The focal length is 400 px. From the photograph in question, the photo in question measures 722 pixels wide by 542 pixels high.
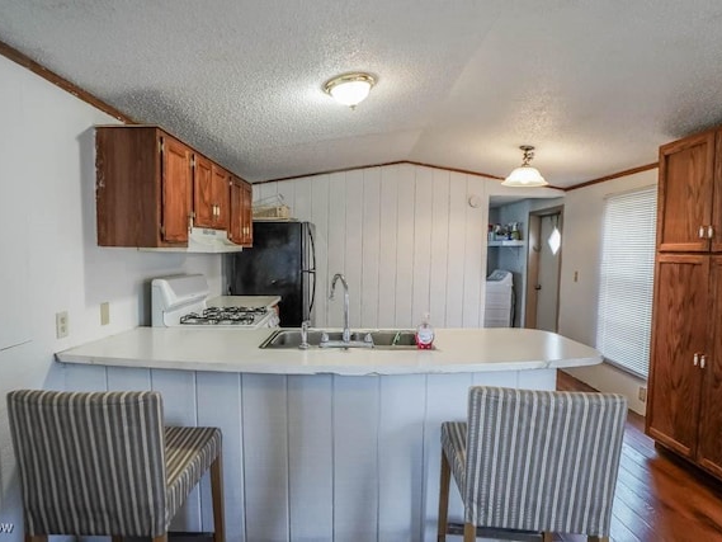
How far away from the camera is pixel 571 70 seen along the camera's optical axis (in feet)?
6.53

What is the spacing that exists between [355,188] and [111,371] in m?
3.18

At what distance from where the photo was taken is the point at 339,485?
5.72ft

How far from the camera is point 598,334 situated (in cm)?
399

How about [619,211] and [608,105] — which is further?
[619,211]

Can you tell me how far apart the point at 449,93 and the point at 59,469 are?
251cm

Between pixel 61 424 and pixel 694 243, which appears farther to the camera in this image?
pixel 694 243

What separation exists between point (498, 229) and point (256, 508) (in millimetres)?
5187

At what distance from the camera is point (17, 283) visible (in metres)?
1.46

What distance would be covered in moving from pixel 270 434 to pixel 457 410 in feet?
2.73

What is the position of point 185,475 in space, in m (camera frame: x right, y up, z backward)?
(-0.60, -0.70, -1.33)

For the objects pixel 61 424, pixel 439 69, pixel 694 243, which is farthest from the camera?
pixel 694 243

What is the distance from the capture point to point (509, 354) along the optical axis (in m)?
1.76

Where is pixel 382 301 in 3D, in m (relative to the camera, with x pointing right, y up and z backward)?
(0.24, -0.34, -4.47)

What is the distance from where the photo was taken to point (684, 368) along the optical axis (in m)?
2.54

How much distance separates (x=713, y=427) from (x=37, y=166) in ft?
12.0

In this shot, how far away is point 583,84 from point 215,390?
240 centimetres

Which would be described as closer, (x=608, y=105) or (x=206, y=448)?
(x=206, y=448)

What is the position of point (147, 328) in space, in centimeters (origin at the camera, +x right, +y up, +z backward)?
(-129, -34, -234)

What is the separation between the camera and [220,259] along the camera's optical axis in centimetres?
405

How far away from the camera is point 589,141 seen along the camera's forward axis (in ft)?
9.82

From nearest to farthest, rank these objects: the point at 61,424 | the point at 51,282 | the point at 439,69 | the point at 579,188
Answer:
the point at 61,424
the point at 51,282
the point at 439,69
the point at 579,188

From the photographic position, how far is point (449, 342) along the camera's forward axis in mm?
1994
